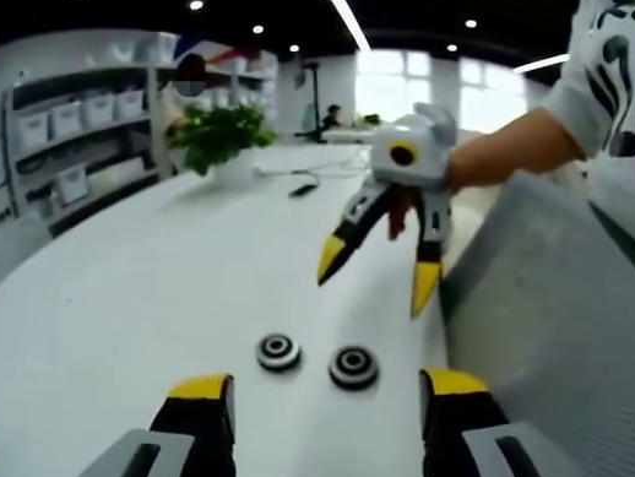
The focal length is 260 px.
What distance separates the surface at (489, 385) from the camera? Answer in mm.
173 mm

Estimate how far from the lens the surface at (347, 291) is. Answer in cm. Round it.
33 cm

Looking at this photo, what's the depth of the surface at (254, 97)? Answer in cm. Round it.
353 cm

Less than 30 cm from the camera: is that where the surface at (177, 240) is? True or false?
False

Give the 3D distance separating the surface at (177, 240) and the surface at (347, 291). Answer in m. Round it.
0.38 m

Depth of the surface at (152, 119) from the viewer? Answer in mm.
1893 mm

